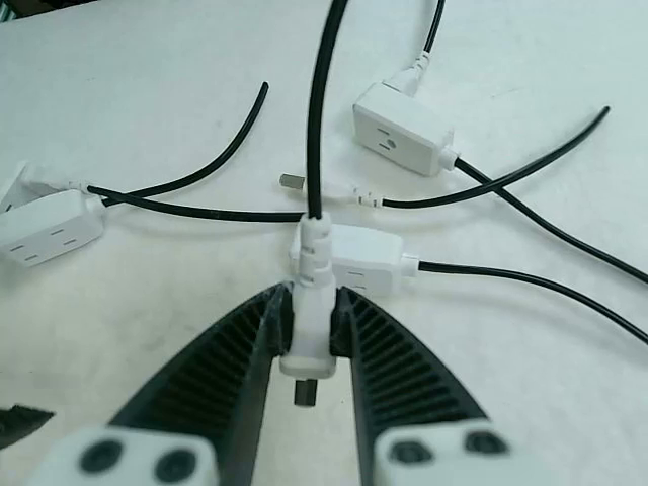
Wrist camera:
From this vantage point, how far off is the white two-prong plug seen at (306, 305)?
[A] 13 centimeters
[B] 3 centimeters
[C] 8 centimeters
[D] 5 centimeters
A
Does the loose plug seen at (295, 182) fall at a range of less than 9.3 centimeters from the camera?
[A] No
[B] Yes
A
Relative to the surface at (233, 389), how far back does the white outlet socket seen at (356, 259) sit?
[A] 34 centimeters
[B] 18 centimeters
[C] 5 centimeters
[D] 10 centimeters
D
I want to know how far the surface at (221, 130) is from the camera.
[A] 8 centimeters
[B] 15 centimeters
[C] 27 centimeters
[D] 49 centimeters
C
